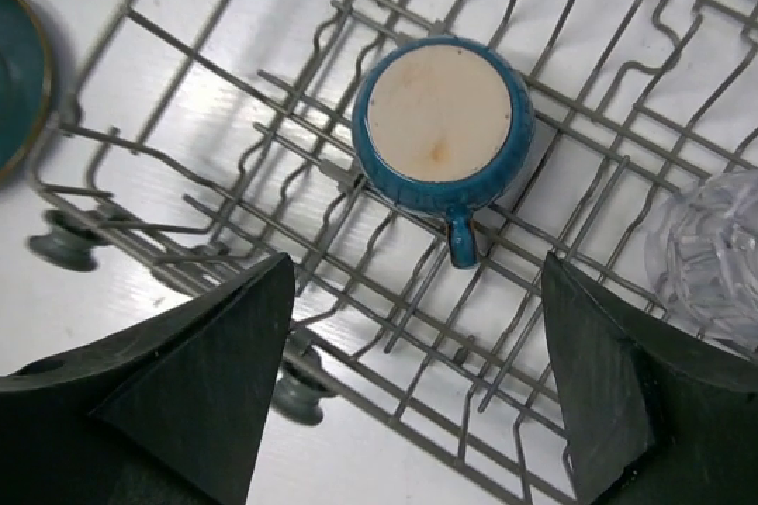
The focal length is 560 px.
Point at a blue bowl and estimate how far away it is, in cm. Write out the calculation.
Position in the image: (443, 109)
Opposite edges: (403, 206), (480, 45)
Apparent span = sqrt((480 - 403)^2 + (206 - 45)^2) = 178 px
Actual span: about 7.9 cm
Depth = focal length * actual span / apparent span = 560 * 7.9 / 178 = 24.9 cm
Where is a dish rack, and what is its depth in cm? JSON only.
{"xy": [674, 69], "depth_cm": 30.4}
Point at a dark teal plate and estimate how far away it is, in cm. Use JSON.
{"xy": [11, 55], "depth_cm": 33.5}
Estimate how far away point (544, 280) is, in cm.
14.4
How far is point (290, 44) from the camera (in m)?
0.326
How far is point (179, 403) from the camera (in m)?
0.084
